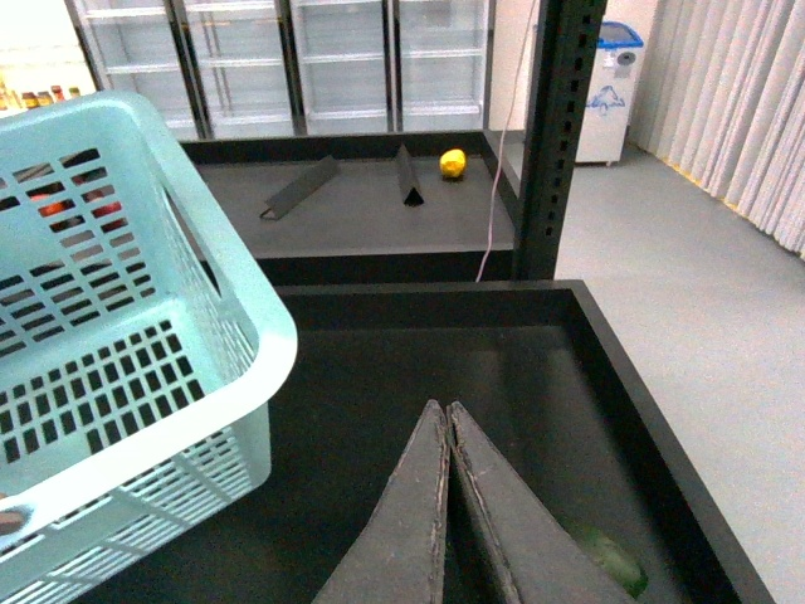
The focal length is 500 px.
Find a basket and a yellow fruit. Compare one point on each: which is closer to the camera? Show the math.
Basket: pixel (151, 316), depth ~ 44.8 cm
Yellow fruit: pixel (453, 162), depth ~ 126.7 cm
Comparison: 44.8 < 126.7
Answer: basket
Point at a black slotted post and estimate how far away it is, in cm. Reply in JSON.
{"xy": [552, 139], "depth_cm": 65.7}
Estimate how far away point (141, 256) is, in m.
0.423
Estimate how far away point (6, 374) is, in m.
0.417
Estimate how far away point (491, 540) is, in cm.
6.6
